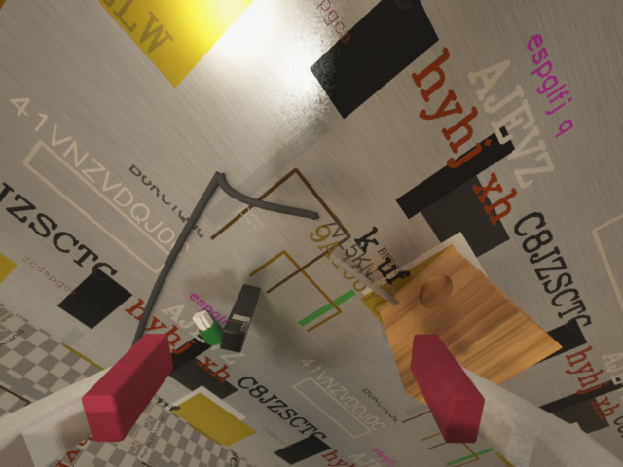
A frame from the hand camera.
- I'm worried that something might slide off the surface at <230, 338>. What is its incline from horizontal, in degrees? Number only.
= 1
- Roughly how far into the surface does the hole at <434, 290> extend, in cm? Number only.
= 0.4
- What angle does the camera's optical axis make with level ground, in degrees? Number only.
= 66
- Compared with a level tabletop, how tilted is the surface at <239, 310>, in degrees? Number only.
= 90
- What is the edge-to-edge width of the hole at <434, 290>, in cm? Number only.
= 2.9
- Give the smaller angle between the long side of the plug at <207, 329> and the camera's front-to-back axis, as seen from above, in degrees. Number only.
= 22
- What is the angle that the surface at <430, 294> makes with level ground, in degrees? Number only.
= 90
